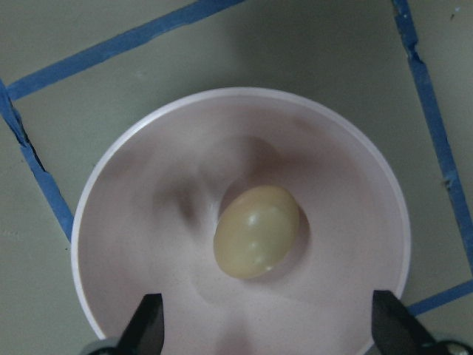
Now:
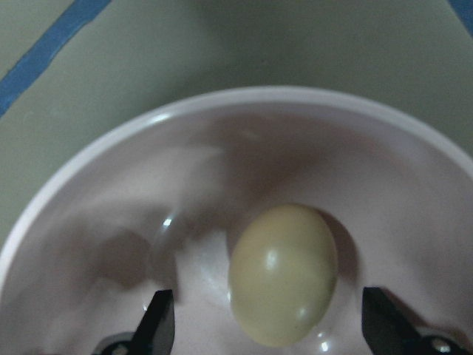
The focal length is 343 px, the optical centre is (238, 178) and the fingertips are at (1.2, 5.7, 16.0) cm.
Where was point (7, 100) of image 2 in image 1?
[108, 53]
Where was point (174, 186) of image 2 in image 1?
[210, 146]
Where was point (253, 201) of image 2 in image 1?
[255, 180]
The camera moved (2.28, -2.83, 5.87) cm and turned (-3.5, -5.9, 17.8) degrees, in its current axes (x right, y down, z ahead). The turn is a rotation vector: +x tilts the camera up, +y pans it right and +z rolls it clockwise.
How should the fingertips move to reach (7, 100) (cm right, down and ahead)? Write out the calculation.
Same point in image 1: (108, 53)
Lens distortion: small
With the camera's turn undone = (108, 53) rotated by (3.5, 5.9, -17.8) degrees = (110, 74)
Shift in x = 110 - 7 = 103 px
Pixels from centre = 110 - 238 = -128 px
Depth = (focal length × move right - pixels from centre × move ahead) / shift = (343 × 2.28 - (-128) × 5.87) / 103 = (782.04 - (-751.36)) / 103 = 1533.4 / 103 = 14.9 cm
Right of the camera = (x - centre x) × depth / focal length = (7 - 238) × 14.9 / 343 = -10.0 cm
Down from the camera = (y - centre y) × depth / focal length = (100 - 178) × 14.9 / 343 = -3.4 cm
Offset = (right, down, depth) - fingertips = (-10.0, -3.4, 14.9) - (1.2, 5.7, 16.0) = (-11.2, -9.1, -1.1) cm
Would closing now pinch that exact spot? no
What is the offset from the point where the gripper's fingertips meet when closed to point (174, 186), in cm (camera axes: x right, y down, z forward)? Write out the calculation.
Same point in image 1: (210, 146)
Lens distortion: small
With the camera's turn undone = (210, 146) rotated by (3.5, 5.9, -17.8) degrees = (233, 130)
Shift in x = 233 - 174 = 59 px
Pixels from centre = 233 - 238 = -5 px
Depth = (focal length × move right - pixels from centre × move ahead) / shift = (343 × 2.28 - (-5) × 5.87) / 59 = (782.04 - (-29.35)) / 59 = 811.39 / 59 = 13.8 cm
Right of the camera = (x - centre x) × depth / focal length = (174 - 238) × 13.8 / 343 = -2.6 cm
Down from the camera = (y - centre y) × depth / focal length = (186 - 178) × 13.8 / 343 = 0.3 cm
Offset = (right, down, depth) - fingertips = (-2.6, 0.3, 13.8) - (1.2, 5.7, 16.0) = (-3.8, -5.4, -2.2) cm
Would closing now pinch that exact spot? no
